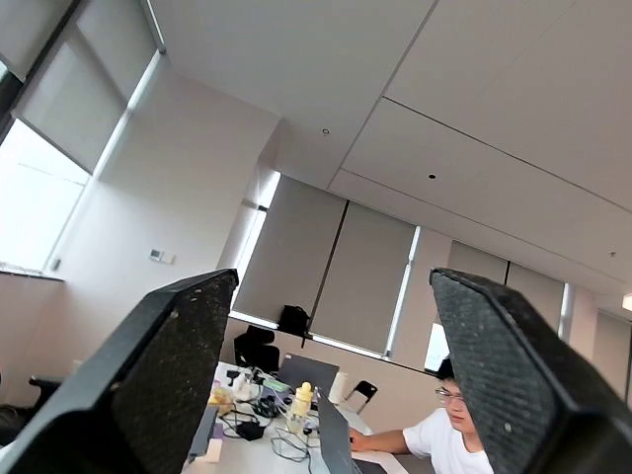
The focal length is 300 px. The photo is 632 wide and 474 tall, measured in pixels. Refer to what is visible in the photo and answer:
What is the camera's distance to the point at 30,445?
4.1 cm

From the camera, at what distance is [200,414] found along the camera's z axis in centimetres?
8.1

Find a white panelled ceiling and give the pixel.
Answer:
(465, 79)

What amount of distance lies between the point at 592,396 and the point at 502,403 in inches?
0.82

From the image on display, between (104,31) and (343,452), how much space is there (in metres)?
2.57

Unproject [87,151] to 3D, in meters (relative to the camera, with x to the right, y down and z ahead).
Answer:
(-1.633, -0.715, 2.043)

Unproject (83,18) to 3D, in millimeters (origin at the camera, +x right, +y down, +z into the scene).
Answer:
(-1345, -1315, 1622)

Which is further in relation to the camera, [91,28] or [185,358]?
[91,28]

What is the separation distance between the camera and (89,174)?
2.16 metres

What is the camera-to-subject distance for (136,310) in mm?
67

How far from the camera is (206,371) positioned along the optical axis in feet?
0.27

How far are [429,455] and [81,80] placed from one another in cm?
272.0

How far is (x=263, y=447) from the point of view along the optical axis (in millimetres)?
1004

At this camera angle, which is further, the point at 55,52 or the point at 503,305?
the point at 55,52

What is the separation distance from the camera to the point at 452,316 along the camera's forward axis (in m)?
0.09

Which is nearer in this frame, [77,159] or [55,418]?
[55,418]

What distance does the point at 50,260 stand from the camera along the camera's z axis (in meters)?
2.04

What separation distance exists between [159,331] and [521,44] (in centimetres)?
207.8
